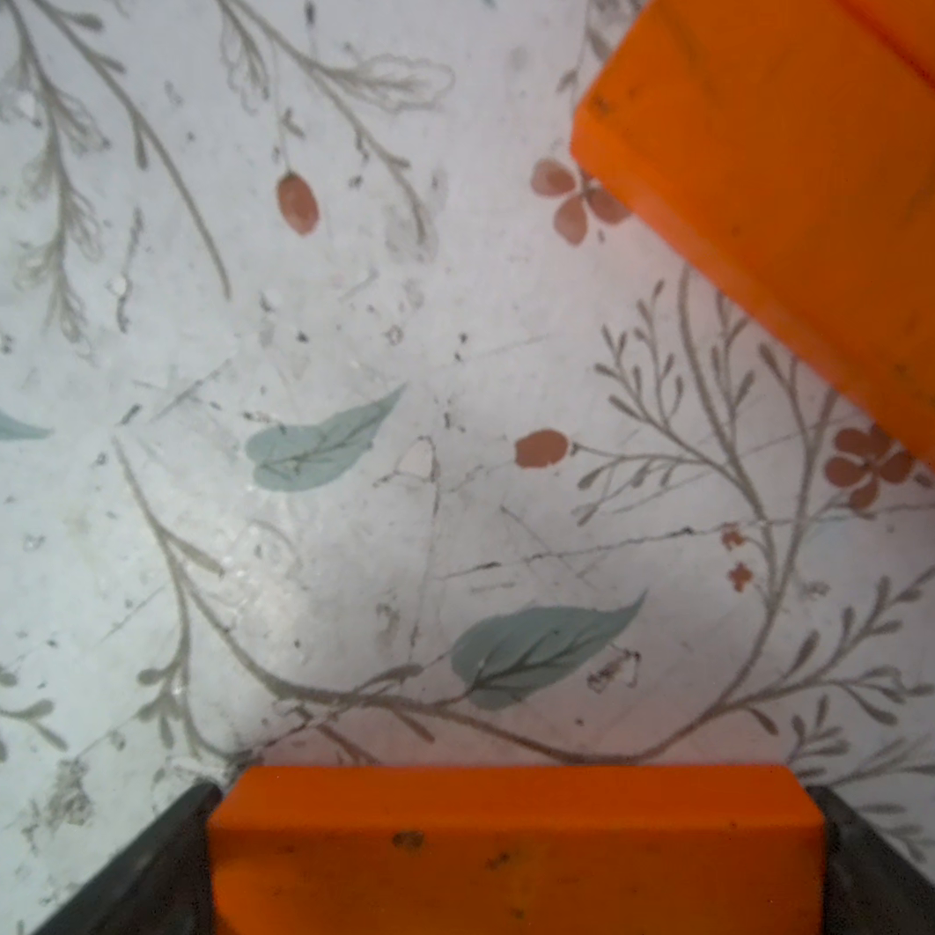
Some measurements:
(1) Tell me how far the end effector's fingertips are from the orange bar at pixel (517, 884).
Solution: 12 millimetres
